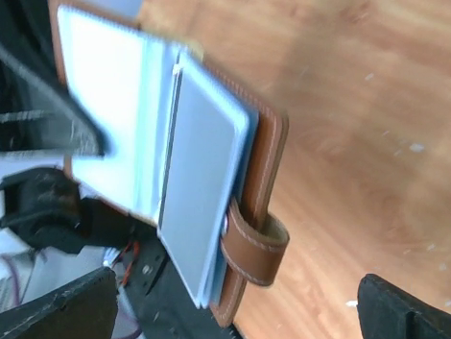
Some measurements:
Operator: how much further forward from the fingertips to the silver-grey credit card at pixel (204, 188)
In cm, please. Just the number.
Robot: 3.5
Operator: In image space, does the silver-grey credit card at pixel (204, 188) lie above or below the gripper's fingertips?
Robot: above
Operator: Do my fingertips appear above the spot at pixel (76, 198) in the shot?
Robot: no
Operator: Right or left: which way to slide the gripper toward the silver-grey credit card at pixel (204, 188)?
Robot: left
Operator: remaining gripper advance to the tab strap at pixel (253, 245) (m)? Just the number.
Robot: 0.007
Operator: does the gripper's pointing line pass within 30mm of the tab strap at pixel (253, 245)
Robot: yes
